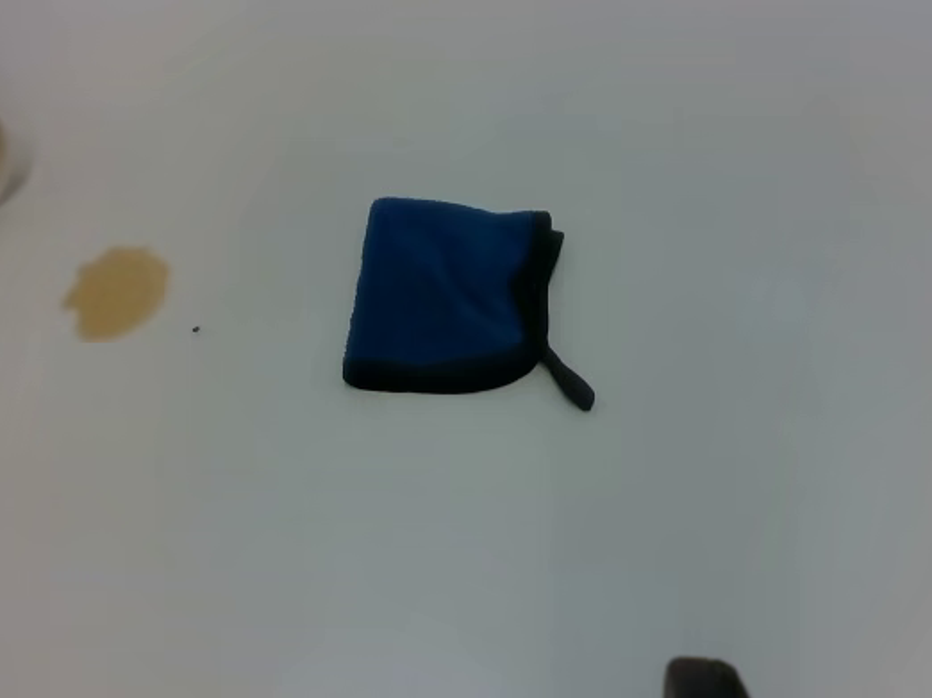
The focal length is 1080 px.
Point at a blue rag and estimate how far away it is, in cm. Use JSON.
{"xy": [449, 313], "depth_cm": 57.9}
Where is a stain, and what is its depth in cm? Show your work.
Position in the image: (116, 293)
Endpoints: (77, 317), (165, 262)
Size in the image = √((165 − 77)² + (317 − 262)²) = 104 px
Physical size ≈ 5.6 cm
Depth = focal length × physical size / size in the image = 1080 × 5.6 / 104 = 58.2 cm
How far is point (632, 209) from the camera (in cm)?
63.4
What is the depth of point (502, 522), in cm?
52.4
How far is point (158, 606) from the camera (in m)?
0.50
